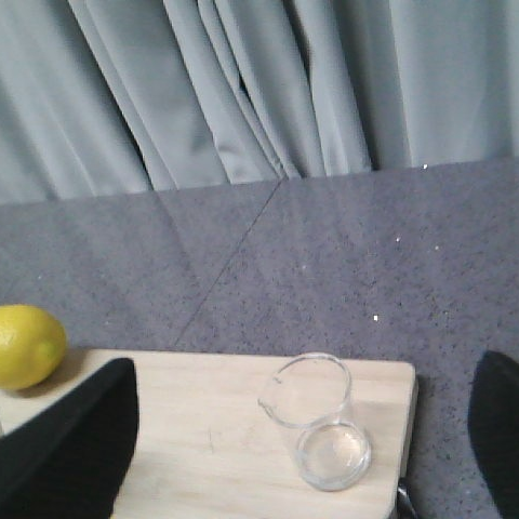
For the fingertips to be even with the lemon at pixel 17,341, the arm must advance 25.7 centimetres.
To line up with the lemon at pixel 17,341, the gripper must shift left.
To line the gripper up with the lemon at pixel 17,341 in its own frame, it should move 21.8 centimetres to the left and 13.6 centimetres down.
